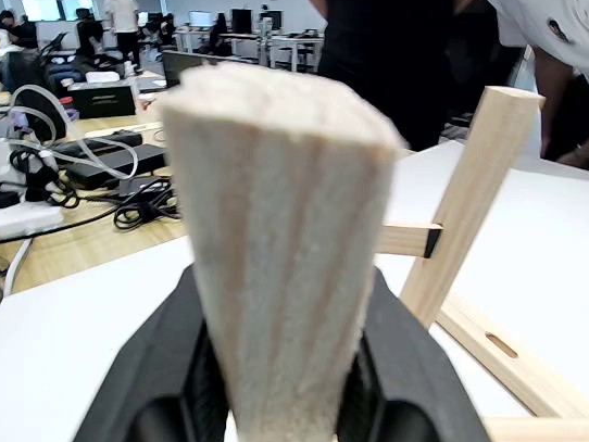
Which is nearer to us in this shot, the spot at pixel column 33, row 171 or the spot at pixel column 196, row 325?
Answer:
The spot at pixel column 196, row 325.
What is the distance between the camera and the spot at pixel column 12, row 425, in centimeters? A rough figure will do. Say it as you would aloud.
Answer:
Twenty-three centimetres.
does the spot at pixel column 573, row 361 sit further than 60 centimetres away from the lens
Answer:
No.
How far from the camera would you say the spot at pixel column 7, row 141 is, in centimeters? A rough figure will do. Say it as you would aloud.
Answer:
Forty-eight centimetres.
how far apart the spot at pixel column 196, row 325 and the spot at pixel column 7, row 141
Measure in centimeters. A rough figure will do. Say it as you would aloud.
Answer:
Sixty-one centimetres.
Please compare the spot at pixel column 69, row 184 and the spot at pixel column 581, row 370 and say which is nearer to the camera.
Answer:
The spot at pixel column 581, row 370.
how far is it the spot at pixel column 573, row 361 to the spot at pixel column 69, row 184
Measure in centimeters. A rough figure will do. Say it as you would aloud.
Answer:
Seventy-five centimetres.
